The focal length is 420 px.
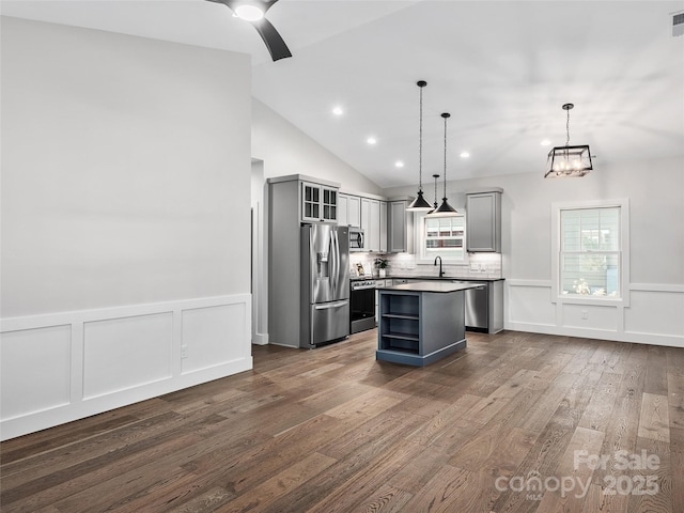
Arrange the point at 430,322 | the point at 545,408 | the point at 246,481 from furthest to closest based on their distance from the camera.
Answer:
1. the point at 430,322
2. the point at 545,408
3. the point at 246,481

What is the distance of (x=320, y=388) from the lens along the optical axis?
4.01m

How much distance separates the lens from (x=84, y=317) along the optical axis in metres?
3.31

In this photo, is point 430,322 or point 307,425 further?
point 430,322

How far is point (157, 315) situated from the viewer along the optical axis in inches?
150

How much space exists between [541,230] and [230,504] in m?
6.33

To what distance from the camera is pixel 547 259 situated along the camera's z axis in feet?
22.5

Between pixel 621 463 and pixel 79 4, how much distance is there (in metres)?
4.74

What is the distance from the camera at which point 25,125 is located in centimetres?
301

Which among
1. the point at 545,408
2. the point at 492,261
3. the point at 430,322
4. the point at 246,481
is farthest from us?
the point at 492,261

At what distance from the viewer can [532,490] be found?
2.28 meters

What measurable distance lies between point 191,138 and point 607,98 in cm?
452

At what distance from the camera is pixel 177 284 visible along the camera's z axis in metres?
3.97

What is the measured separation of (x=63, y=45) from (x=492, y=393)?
454 centimetres

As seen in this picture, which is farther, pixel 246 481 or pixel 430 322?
pixel 430 322

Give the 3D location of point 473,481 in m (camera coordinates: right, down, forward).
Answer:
(0.74, 1.25, 2.37)

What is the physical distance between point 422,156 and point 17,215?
18.2 feet

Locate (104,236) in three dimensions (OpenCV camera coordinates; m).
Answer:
(-1.92, -0.16, 3.43)

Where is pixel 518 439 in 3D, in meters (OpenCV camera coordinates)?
(1.21, 1.26, 2.90)

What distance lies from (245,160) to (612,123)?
453 cm

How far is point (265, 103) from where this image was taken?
19.3 ft

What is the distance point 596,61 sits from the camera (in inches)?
161
